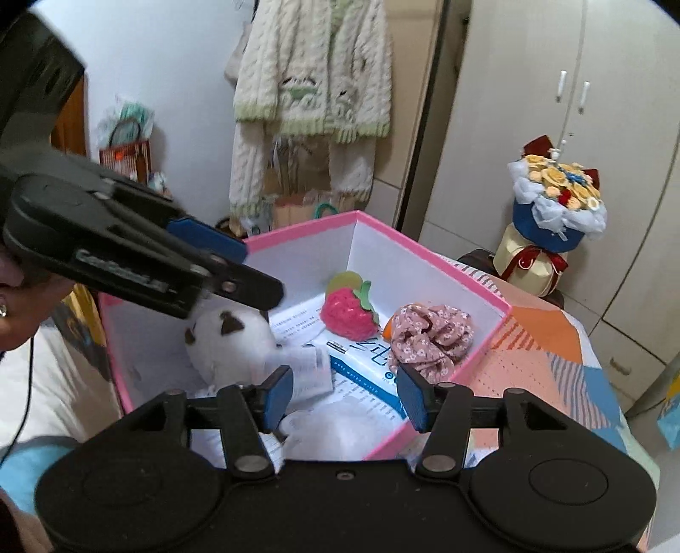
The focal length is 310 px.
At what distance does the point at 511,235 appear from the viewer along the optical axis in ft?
2.414

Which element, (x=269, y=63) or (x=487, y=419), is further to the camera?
(x=269, y=63)

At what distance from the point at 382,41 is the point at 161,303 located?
3.821ft

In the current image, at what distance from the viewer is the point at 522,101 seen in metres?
0.671

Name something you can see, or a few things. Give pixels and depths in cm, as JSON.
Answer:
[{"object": "strawberry", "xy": [349, 315], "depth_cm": 30.8}, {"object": "white plush", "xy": [232, 340], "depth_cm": 23.4}, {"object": "wipes pack", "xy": [366, 366], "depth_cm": 29.5}, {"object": "box", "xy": [425, 251], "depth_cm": 31.1}]

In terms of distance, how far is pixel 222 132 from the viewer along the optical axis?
1319mm

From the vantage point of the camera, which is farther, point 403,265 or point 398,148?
point 398,148

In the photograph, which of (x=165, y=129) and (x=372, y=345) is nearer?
(x=372, y=345)

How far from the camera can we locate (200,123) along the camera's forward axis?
120.8 cm

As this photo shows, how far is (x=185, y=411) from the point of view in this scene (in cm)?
7.5

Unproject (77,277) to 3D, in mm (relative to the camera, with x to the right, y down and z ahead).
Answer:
(-86, -8, 75)

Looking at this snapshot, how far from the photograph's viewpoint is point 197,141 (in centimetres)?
125.5

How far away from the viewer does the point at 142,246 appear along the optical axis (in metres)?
0.091

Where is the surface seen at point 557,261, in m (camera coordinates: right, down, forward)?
(0.528, -0.096, 0.650)

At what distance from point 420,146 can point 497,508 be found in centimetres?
84.9

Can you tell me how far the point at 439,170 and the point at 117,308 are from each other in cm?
99.9

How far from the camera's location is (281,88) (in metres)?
0.783

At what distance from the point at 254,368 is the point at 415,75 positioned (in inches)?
45.65
